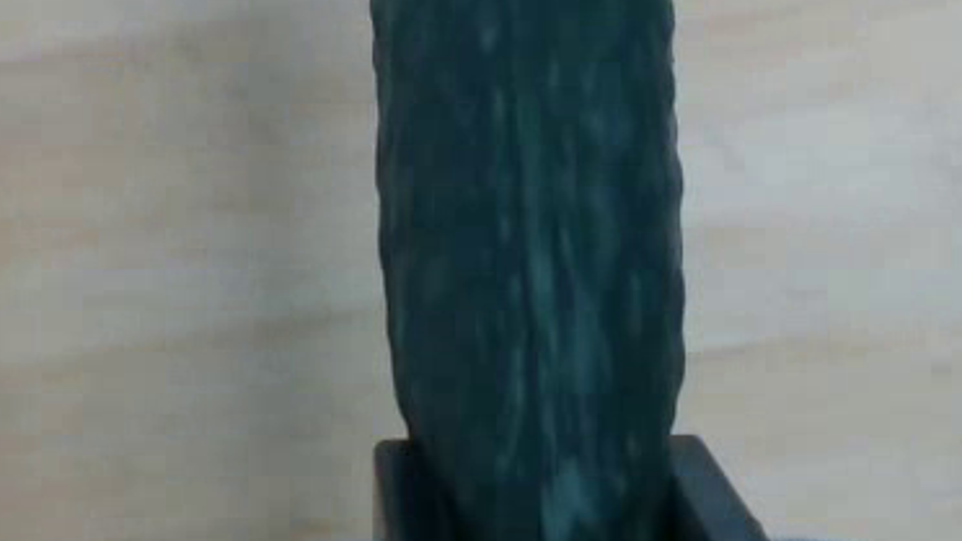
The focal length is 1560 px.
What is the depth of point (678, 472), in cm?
17.7
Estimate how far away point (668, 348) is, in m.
0.174
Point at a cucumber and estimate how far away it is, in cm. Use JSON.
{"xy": [523, 16], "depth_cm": 17.0}
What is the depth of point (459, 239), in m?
0.172
